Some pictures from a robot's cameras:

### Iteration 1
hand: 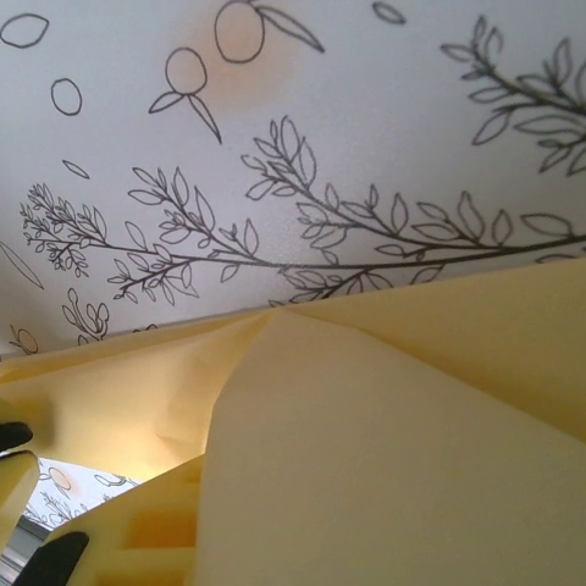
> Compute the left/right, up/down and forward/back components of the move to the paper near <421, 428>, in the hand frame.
It's 20 mm to the right, 36 mm up and 29 mm back.

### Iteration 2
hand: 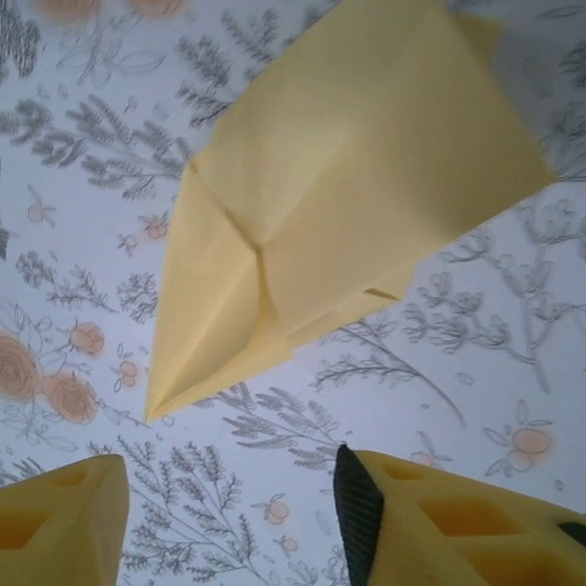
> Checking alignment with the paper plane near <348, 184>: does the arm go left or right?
Right, as far as I can tell.
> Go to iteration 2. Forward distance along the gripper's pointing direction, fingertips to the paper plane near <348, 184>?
Approximately 92 mm.
